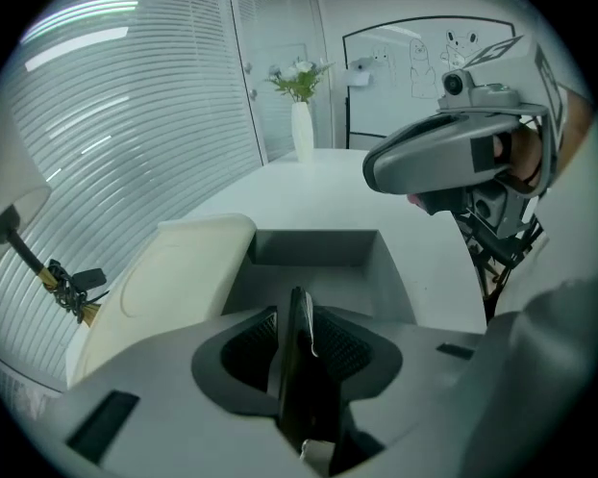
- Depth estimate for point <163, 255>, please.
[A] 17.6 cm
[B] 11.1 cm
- [B]
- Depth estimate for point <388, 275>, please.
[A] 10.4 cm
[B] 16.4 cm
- [A]
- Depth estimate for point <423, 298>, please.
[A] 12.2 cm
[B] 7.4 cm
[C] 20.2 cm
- [A]
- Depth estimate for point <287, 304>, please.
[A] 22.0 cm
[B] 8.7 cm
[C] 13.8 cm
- [C]
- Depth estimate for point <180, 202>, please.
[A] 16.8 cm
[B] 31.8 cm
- [B]
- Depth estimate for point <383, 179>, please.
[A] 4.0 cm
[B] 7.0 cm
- [B]
